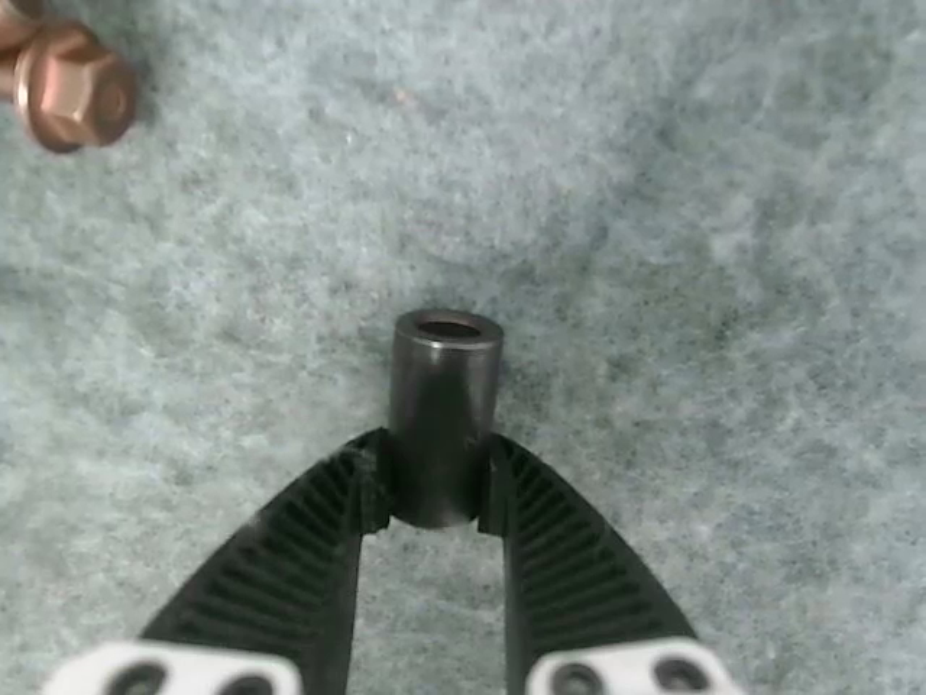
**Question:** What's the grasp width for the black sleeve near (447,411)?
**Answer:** 1.8 cm wide.

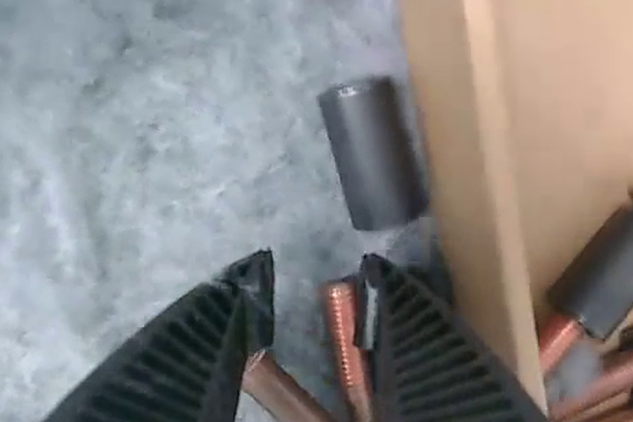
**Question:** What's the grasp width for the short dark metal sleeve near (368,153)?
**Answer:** 2.1 cm wide.

